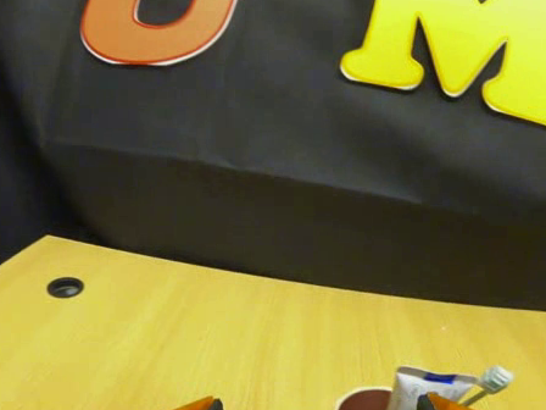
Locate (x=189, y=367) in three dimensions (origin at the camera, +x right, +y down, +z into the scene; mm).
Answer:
(-86, 175, 337)

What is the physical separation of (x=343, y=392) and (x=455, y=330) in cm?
21.2

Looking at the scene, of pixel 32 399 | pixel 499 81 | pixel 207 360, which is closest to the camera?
pixel 32 399

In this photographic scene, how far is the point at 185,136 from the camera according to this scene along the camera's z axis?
0.509m

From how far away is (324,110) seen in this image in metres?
0.484

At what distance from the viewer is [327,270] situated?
0.532m

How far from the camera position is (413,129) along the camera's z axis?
1.541ft

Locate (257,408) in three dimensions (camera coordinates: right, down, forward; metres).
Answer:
(-0.020, 0.200, 0.296)

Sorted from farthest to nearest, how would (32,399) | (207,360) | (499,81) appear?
(499,81)
(207,360)
(32,399)

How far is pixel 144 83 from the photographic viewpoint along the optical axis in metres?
0.504

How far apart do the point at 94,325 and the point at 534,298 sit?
631mm

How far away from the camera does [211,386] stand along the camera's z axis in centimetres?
31.7

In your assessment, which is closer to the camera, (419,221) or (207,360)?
(207,360)

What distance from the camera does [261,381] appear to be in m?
0.333

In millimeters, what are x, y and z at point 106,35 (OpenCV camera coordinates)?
(-263, -296, 503)

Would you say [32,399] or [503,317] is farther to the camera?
[503,317]

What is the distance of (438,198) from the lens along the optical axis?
1.561ft

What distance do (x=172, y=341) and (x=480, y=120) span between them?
19.21 inches

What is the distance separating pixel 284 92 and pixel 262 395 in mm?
405

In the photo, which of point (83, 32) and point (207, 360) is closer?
point (207, 360)

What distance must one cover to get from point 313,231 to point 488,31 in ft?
1.334

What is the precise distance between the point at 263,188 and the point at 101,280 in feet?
0.839

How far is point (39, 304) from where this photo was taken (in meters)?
0.385
